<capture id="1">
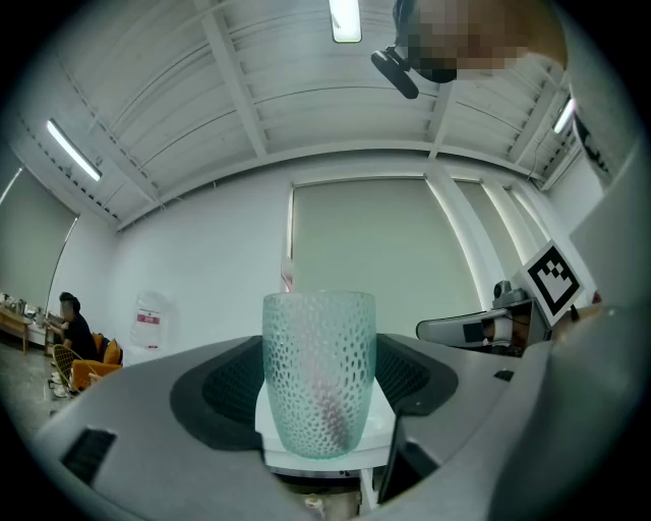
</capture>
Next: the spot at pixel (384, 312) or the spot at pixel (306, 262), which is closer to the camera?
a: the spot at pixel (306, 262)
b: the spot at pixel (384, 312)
b: the spot at pixel (384, 312)
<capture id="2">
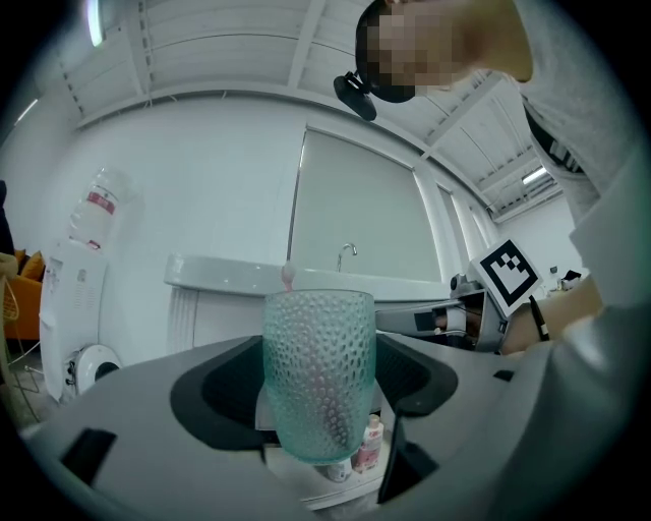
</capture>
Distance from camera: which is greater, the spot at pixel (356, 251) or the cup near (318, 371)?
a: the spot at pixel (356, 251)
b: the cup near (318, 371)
a: the spot at pixel (356, 251)
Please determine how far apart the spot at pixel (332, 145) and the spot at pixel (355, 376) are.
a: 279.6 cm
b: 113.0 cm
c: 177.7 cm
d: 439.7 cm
c: 177.7 cm
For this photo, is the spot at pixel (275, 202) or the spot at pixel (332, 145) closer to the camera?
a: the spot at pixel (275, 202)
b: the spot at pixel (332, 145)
a: the spot at pixel (275, 202)
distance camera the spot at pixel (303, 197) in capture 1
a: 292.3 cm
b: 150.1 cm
b: 150.1 cm
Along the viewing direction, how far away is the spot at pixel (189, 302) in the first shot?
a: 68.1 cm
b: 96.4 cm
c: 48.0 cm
b: 96.4 cm
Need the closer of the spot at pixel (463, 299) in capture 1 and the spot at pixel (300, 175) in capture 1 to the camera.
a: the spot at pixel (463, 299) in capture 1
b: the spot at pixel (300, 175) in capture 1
a: the spot at pixel (463, 299) in capture 1
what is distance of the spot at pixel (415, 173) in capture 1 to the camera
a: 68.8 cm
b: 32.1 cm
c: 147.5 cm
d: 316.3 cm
c: 147.5 cm
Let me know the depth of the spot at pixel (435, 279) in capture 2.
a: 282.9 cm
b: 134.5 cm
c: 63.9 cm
b: 134.5 cm
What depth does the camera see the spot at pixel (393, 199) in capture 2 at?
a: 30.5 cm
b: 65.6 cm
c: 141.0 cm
c: 141.0 cm
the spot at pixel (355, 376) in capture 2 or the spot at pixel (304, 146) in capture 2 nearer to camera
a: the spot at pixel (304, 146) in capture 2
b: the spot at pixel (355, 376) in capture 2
b: the spot at pixel (355, 376) in capture 2
